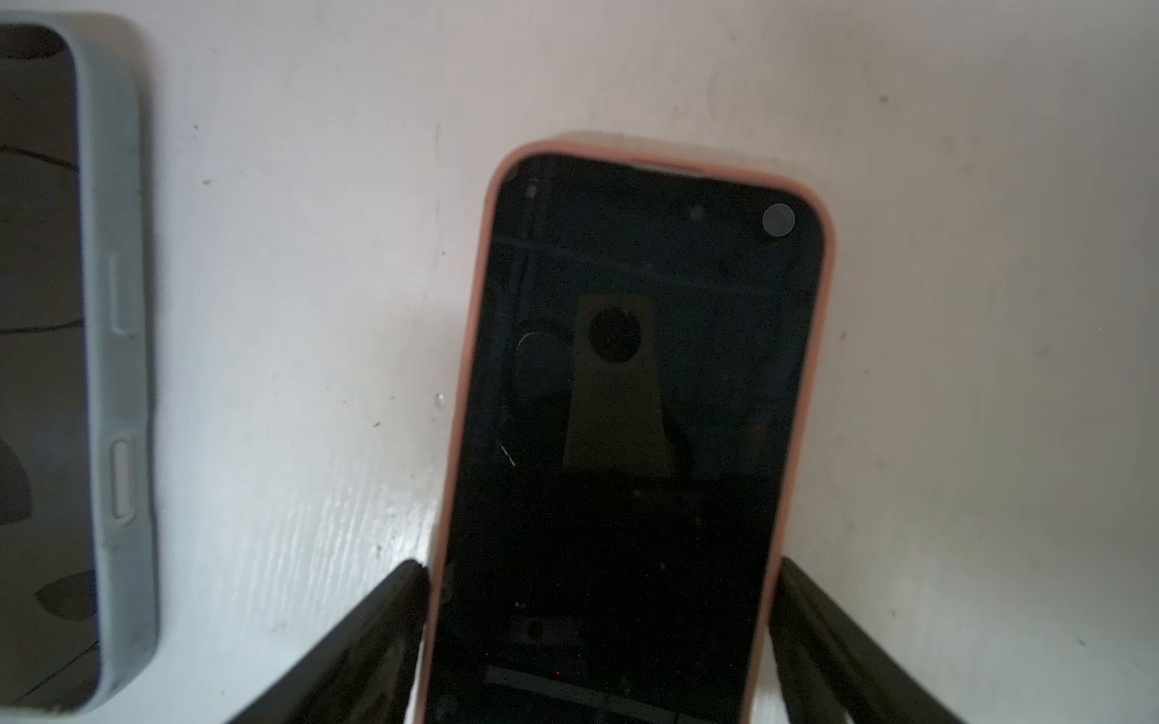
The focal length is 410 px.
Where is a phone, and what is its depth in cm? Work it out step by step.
Pixel: (654, 267)
Opposite edges: (454, 425), (791, 475)
Apparent size = √((791 - 454)² + (475 - 425)²) = 341 px
True size ≈ 7.3 cm
Distance from the camera = focal length · true size / apparent size = 410 · 7.3 / 341 = 8.8 cm
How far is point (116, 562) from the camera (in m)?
0.094
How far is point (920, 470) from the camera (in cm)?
9.5
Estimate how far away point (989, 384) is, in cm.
9.4
